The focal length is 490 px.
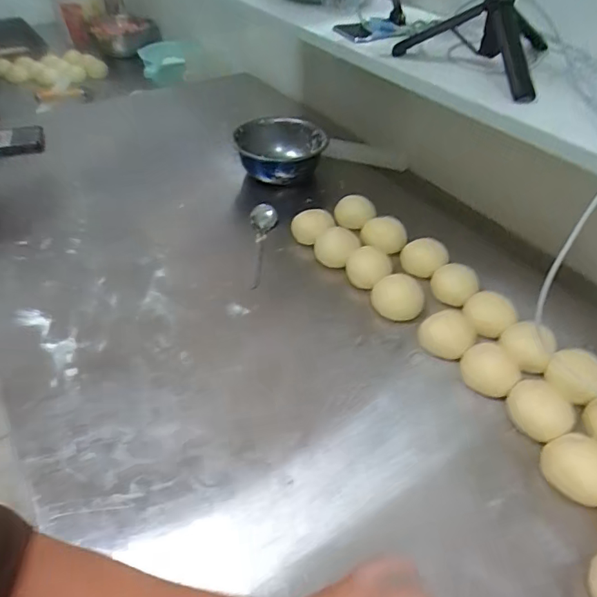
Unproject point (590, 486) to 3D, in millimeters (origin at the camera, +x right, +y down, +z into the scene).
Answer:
(262, 169, 437)

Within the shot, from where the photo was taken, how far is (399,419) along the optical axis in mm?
502

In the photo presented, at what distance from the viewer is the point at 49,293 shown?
0.64 meters

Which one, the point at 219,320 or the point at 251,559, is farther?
the point at 219,320

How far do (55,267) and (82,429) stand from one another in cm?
27.9

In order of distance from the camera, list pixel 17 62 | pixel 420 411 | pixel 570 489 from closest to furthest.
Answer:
pixel 570 489 < pixel 420 411 < pixel 17 62

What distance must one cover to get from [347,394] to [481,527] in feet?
0.57

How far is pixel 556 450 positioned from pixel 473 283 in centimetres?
23.1

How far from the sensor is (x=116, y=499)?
1.427 feet

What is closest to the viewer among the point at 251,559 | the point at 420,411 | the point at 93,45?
the point at 251,559

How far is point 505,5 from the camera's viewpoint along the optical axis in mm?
506

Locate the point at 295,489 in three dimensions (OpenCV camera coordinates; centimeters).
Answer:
(-0.3, 17.5, 44.6)

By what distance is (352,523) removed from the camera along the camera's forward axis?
423mm

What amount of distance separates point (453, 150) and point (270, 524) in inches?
49.41

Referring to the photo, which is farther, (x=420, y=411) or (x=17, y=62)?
(x=17, y=62)

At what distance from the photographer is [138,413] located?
0.50 metres

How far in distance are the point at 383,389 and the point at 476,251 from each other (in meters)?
0.30

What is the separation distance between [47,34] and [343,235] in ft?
5.33

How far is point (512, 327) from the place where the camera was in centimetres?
56.8

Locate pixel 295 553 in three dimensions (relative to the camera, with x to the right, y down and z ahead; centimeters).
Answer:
(-0.2, 21.2, 40.5)

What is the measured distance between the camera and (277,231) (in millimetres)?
739

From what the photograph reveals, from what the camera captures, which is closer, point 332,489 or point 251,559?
point 251,559

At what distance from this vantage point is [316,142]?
87.2 centimetres
